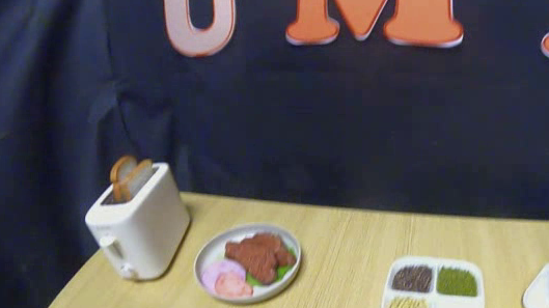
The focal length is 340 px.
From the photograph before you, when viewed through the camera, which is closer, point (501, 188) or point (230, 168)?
point (501, 188)

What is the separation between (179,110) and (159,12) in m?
0.32

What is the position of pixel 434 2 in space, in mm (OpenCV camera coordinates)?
(244, -314, 492)

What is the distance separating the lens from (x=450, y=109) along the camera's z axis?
0.56 meters

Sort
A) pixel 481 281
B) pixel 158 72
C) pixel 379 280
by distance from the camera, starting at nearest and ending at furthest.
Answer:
pixel 481 281
pixel 379 280
pixel 158 72

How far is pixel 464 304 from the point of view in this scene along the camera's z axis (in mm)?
389

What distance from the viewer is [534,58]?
1.430 ft

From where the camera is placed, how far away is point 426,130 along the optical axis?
23.78 inches

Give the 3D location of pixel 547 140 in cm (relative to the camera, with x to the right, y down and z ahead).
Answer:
(48.8, -4.5, 47.6)

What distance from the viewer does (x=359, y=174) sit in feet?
2.42

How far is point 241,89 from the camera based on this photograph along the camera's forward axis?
792 millimetres

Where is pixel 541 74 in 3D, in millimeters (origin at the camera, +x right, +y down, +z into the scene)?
(435, -180, 439)

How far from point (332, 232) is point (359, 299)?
0.20 meters

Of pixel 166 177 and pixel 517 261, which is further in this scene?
pixel 166 177

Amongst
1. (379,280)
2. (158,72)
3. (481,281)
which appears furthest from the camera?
(158,72)

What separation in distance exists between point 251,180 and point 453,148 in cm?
53.5

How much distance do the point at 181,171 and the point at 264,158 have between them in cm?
35.7

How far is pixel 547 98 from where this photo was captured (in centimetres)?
44.7

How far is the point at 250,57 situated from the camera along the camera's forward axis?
2.424 feet

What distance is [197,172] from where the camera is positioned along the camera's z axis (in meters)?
1.04

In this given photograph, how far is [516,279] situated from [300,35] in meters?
0.65

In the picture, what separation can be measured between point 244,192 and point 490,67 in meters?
0.72
